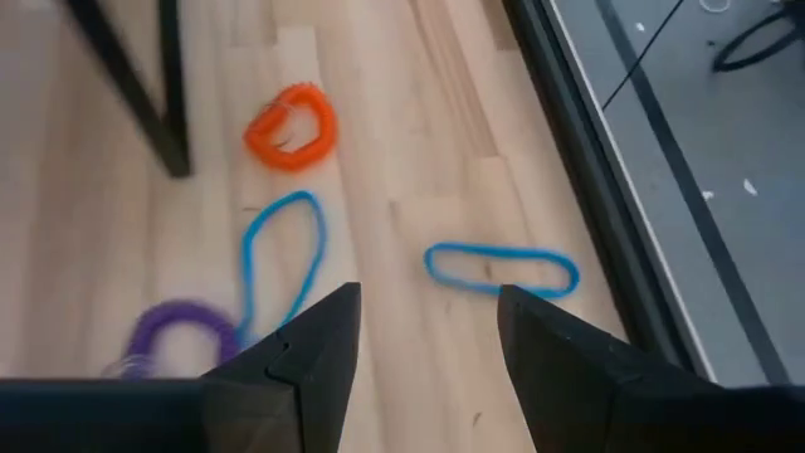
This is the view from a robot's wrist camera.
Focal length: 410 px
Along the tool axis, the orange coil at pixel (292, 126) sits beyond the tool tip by 13 centimetres.
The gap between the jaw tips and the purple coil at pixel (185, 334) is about 13 centimetres.
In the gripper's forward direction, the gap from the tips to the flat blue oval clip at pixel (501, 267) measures 10 centimetres.
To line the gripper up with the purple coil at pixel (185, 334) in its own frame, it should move 10 centimetres to the left and 5 centimetres down.
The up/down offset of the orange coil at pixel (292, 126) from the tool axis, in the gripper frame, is 3 centimetres up.
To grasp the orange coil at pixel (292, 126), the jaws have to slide left.
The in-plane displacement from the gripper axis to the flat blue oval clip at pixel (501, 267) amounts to 4 centimetres to the right and 4 centimetres down.
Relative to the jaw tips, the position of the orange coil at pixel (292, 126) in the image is higher.
